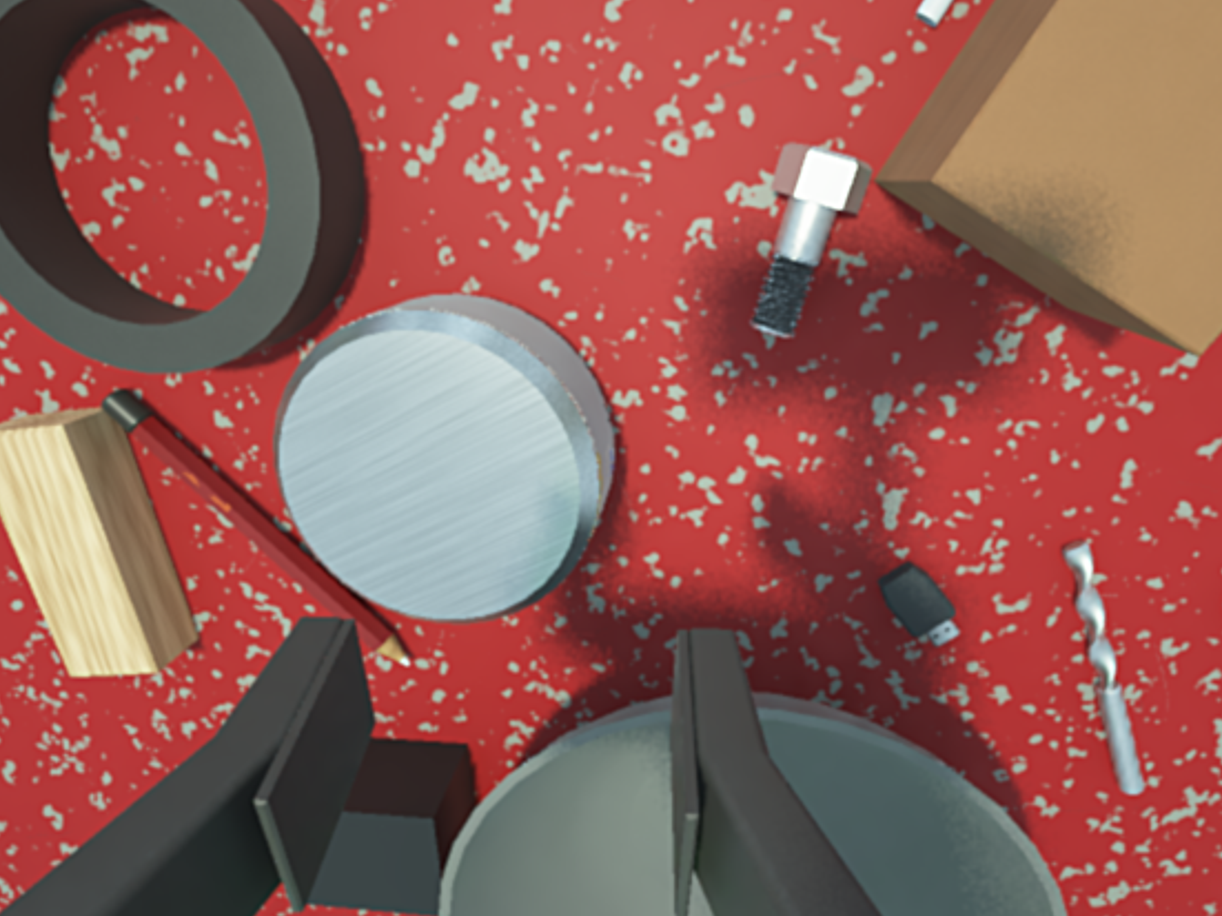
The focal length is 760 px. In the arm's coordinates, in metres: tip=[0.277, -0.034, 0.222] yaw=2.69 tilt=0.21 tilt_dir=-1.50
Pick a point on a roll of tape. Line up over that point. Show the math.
Roll of tape: pixel (9, 169)
Spot straight below the gripper: (633, 410)
Gap right in the picture: about -0.161 m
Gap up in the picture: about 0.059 m
Picture right, in the arm's axes = (cos(yaw), sin(yaw)) = (cos(2.69), sin(2.69)) = (-0.900, 0.436)
Picture up, in the arm's axes = (-sin(yaw), cos(yaw)) = (-0.436, -0.900)
Move = gap right * picture right + gap up * picture up = -0.161 * (-0.900, 0.436) + 0.059 * (-0.436, -0.900) = (0.119, -0.123) m
Target = tip + move = (0.277, -0.034) + (0.119, -0.123) = (0.396, -0.157) m
Distance to move = sqrt(0.119^2 + (-0.123)^2) = 0.171 m
Lined up before the move (within 0.02 m)? 0.171 >= 0.02, so no
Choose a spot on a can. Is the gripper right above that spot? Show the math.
Can: pixel (444, 458)
Spot straight below the gripper: (633, 410)
Gap right in the picture: about -0.042 m
Gap up in the picture: about -0.005 m
Picture right, in the arm's axes = (cos(yaw), sin(yaw)) = (cos(2.69), sin(2.69)) = (-0.900, 0.436)
Picture up, in the arm's axes = (-sin(yaw), cos(yaw)) = (-0.436, -0.900)
Move = gap right * picture right + gap up * picture up = -0.042 * (-0.900, 0.436) + (-0.005) * (-0.436, -0.900) = (0.040, -0.014) m
Target = tip + move = (0.277, -0.034) + (0.040, -0.014) = (0.317, -0.048) m
Distance to move = sqrt(0.040^2 + (-0.014)^2) = 0.042 m
Lined up (within 0.02 m)? 0.042 >= 0.02, so no
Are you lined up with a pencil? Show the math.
Pencil: pixel (249, 520)
Spot straight below the gripper: (633, 410)
Gap right in the picture: about -0.115 m
Gap up in the picture: about -0.039 m
Picture right, in the arm's axes = (cos(yaw), sin(yaw)) = (cos(2.69), sin(2.69)) = (-0.900, 0.436)
Picture up, in the arm's axes = (-sin(yaw), cos(yaw)) = (-0.436, -0.900)
Move = gap right * picture right + gap up * picture up = -0.115 * (-0.900, 0.436) + (-0.039) * (-0.436, -0.900) = (0.121, -0.015) m
Target = tip + move = (0.277, -0.034) + (0.121, -0.015) = (0.398, -0.049) m
Distance to move = sqrt(0.121^2 + (-0.015)^2) = 0.122 m
Lined up (within 0.02 m)? 0.122 >= 0.02, so no
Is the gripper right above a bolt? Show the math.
Bolt: pixel (806, 227)
Spot straight below the gripper: (633, 410)
Gap right in the picture: about 0.042 m
Gap up in the picture: about 0.051 m
Picture right, in the arm's axes = (cos(yaw), sin(yaw)) = (cos(2.69), sin(2.69)) = (-0.900, 0.436)
Picture up, in the arm's axes = (-sin(yaw), cos(yaw)) = (-0.436, -0.900)
Move = gap right * picture right + gap up * picture up = 0.042 * (-0.900, 0.436) + 0.051 * (-0.436, -0.900) = (-0.060, -0.028) m
Target = tip + move = (0.277, -0.034) + (-0.060, -0.028) = (0.217, -0.062) m
Distance to move = sqrt((-0.060)^2 + (-0.028)^2) = 0.066 m
Lined up (within 0.02 m)? 0.066 >= 0.02, so no
